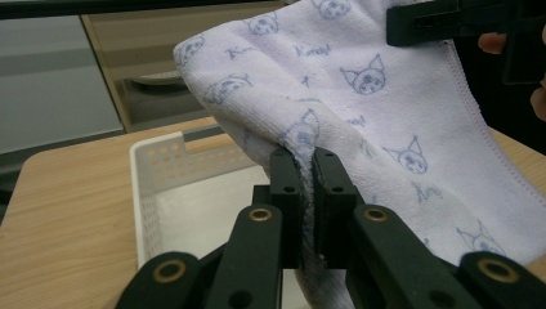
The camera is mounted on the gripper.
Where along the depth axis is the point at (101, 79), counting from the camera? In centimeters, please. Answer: Looks like 123.7 centimeters.
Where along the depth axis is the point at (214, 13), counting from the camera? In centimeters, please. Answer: Looks like 134.2 centimeters.
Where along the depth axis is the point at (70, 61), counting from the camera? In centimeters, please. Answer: Looks like 114.0 centimeters.
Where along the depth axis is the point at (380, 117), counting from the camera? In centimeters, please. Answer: Looks like 18.1 centimeters.
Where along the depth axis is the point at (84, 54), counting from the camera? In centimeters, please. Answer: Looks like 115.4 centimeters.
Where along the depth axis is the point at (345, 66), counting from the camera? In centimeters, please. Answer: Looks like 18.4 centimeters.
